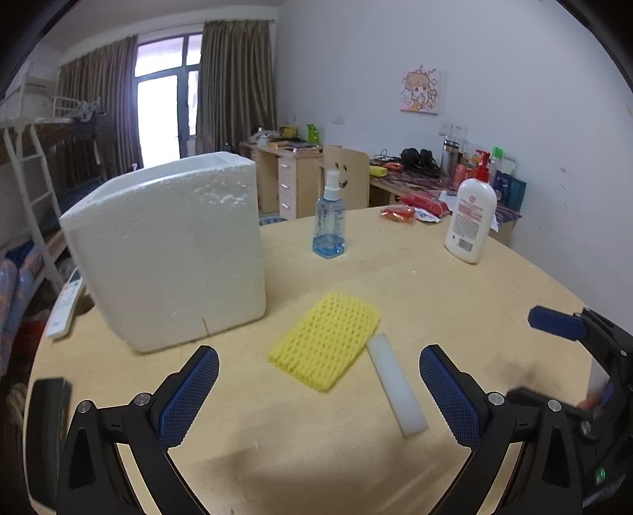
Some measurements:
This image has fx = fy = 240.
### How far back from the white styrofoam box @ [166, 248] is the blue spray bottle @ [329, 222] along the optical axis in metres?
0.179 m.

### How far into the scene is the white lotion bottle @ [471, 220], counting from the camera in metres?
0.345 m.

### What's the distance from my viewpoint to the round wooden table @ [455, 301] in metres?
0.292 m.

### How much distance separates the camera from the white foam bar @ [397, 383] in metres?
0.189 m.

### Measure how far the white styrofoam box @ [166, 248] and the blue spray bottle @ [329, 222] are from each other. Measure in metres.
0.231 m.

